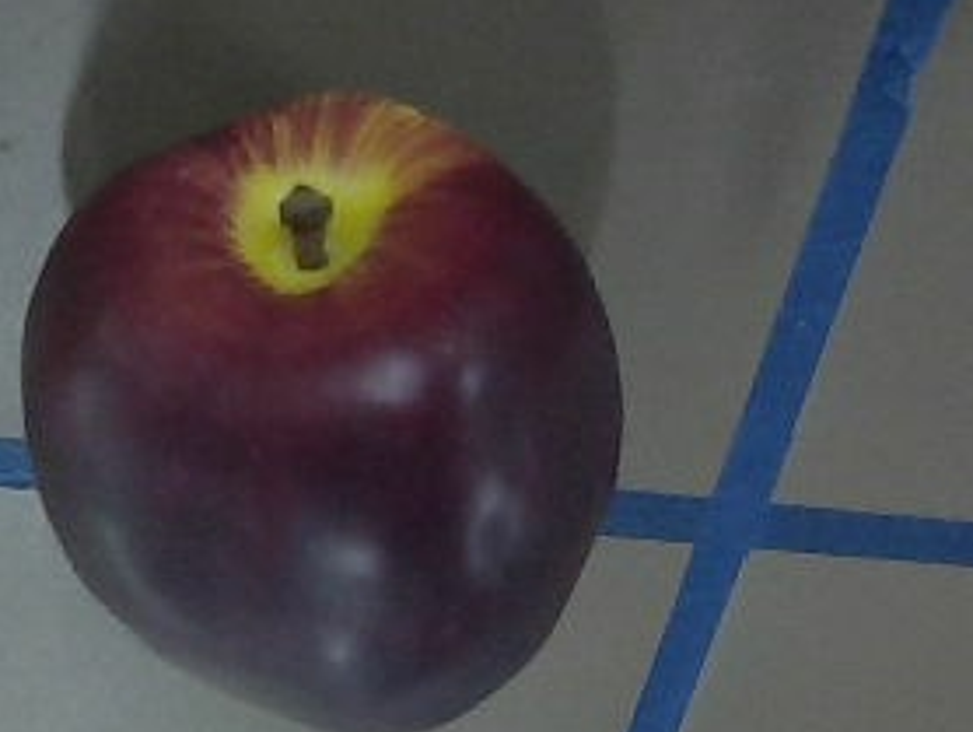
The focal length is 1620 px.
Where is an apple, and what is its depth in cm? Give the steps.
Position in the image: (320, 366)
Endpoints: (45, 260), (593, 535)
Size in pixels = √((593 − 45)² + (535 − 260)²) = 613 px
Physical size ≈ 7.6 cm
Distance from the camera = focal length × physical size / size in pixels = 1620 × 7.6 / 613 = 20.1 cm
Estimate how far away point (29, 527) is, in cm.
26.7
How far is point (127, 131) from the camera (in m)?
0.233
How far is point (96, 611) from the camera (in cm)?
27.7
